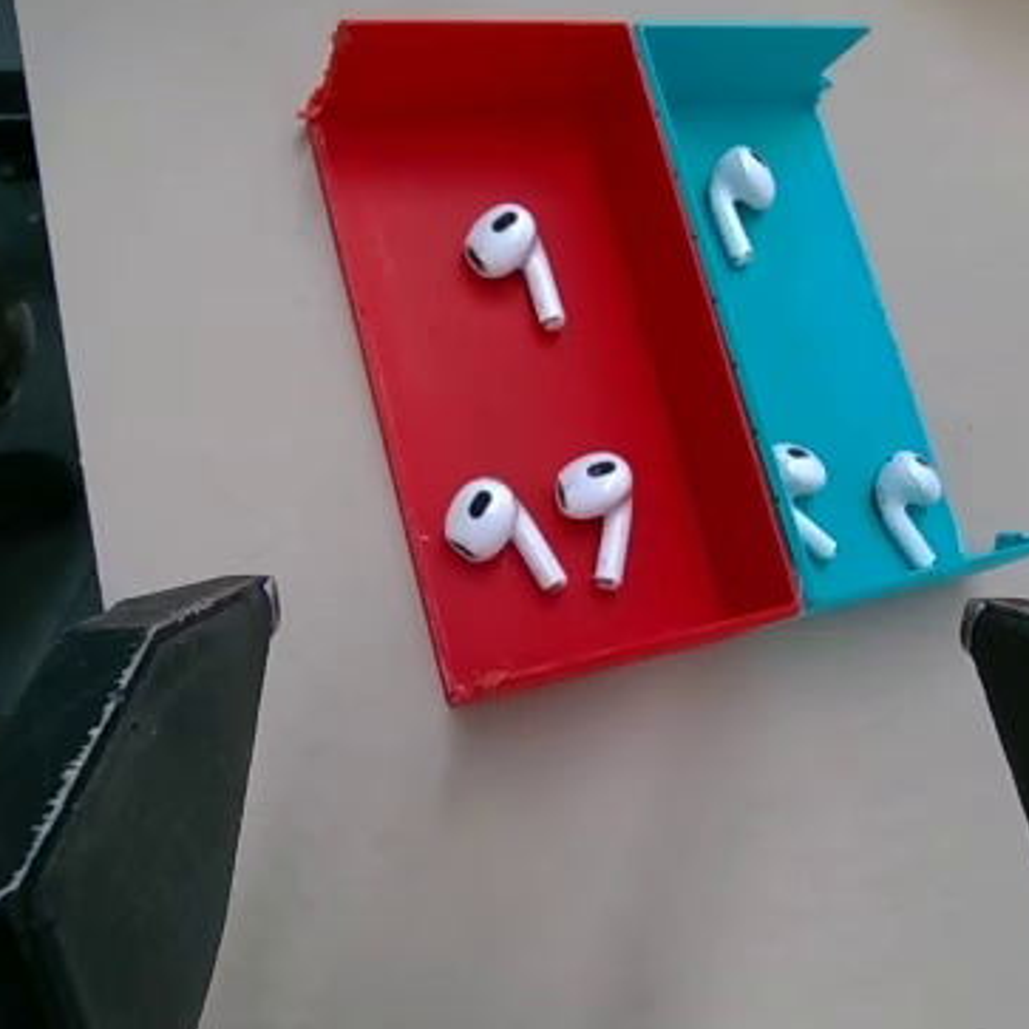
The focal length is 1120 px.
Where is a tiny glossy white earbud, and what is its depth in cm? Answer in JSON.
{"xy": [744, 177], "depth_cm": 29.4}
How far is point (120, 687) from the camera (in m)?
0.07
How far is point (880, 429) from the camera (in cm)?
29.7
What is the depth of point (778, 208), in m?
0.30
